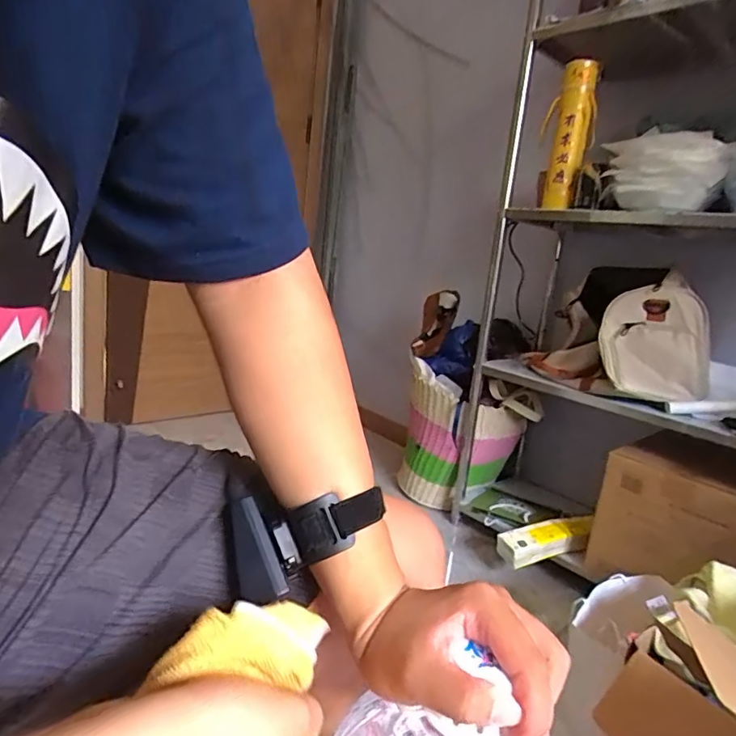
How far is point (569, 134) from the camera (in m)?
1.178
